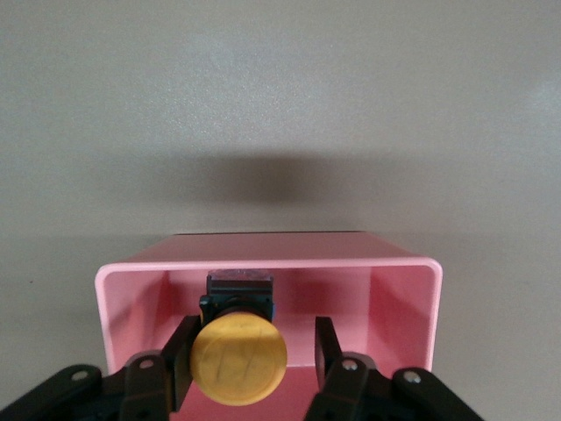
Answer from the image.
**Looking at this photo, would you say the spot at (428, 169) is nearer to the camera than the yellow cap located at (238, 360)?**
no

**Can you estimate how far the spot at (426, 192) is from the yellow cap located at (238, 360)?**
Approximately 14.8 cm.

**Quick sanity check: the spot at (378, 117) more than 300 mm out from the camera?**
no

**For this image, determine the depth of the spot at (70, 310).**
About 21.1 cm from the camera.

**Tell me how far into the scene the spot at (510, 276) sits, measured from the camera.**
That's 22.3 cm.

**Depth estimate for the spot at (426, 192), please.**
It's 20.9 cm away.

